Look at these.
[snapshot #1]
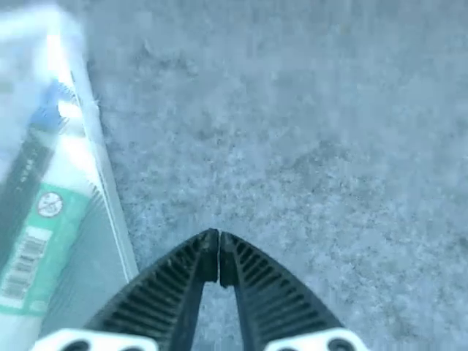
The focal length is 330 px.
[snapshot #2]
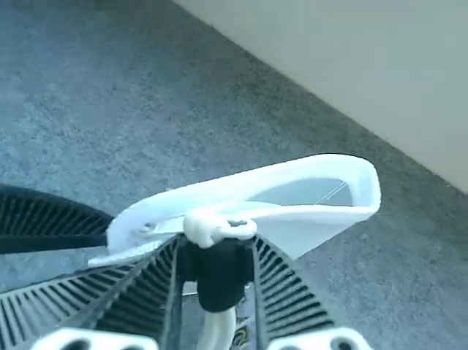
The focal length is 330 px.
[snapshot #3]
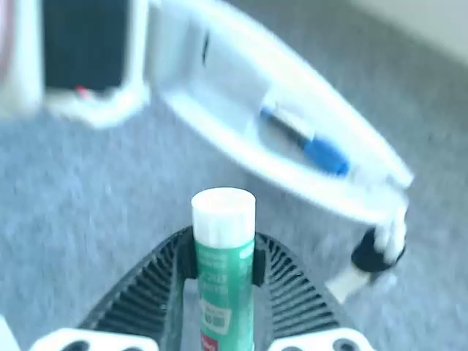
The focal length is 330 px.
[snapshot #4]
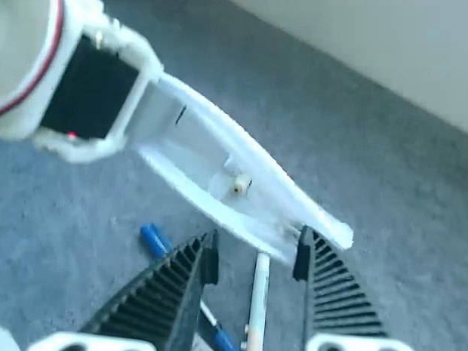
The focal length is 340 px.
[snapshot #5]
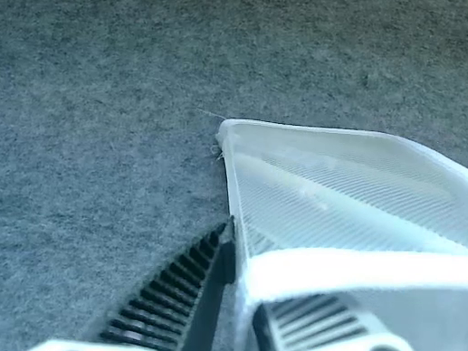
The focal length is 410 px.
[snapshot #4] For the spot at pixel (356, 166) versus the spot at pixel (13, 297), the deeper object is the spot at pixel (356, 166).
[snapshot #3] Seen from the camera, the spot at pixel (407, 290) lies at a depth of 0.240 m.
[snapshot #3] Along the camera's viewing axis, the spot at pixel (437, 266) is 0.245 m out.
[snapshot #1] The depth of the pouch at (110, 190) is 0.161 m.
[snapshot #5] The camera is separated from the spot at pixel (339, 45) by 0.358 m.
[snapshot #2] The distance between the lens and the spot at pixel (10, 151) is 0.323 m.
